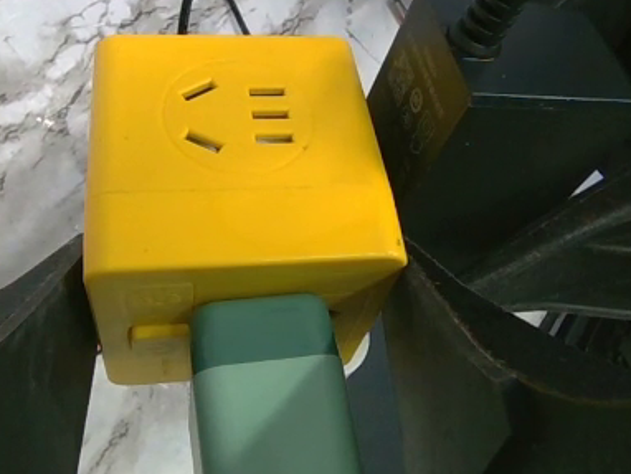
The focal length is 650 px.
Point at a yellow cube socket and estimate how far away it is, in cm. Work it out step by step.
Position in the image: (238, 184)
Edge pixels: (86, 210), (393, 210)
Size in pixels = 393 − 86 = 307 px
Physical size ≈ 5.7 cm
Depth = focal length × physical size / size in pixels = 650 × 5.7 / 307 = 12.1 cm
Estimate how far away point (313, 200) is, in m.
0.12
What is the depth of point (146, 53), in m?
0.14
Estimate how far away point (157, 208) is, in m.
0.12
